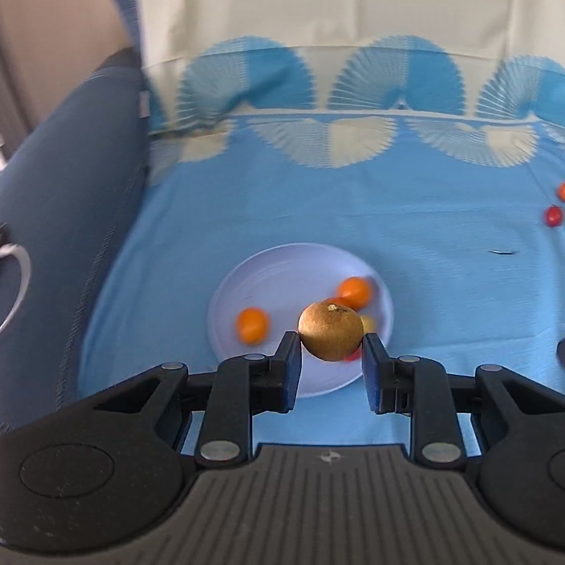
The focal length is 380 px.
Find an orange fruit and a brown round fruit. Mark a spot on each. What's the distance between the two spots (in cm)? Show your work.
Orange fruit: at (252, 322), depth ≈ 38.1 cm
Brown round fruit: at (331, 331), depth ≈ 13.8 cm
Offset across the image ≈ 9.5 cm
Depth offset = 38.1 - 13.8 = 24.3 cm
Distance = sqrt(offset across the image^2 + depth offset^2) = sqrt(9.5^2 + 24.3^2) = 26.1 cm
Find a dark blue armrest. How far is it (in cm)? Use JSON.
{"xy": [66, 196], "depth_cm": 38.2}
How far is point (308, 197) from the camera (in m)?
0.550
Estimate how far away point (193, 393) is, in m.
0.091
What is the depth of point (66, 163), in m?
0.402
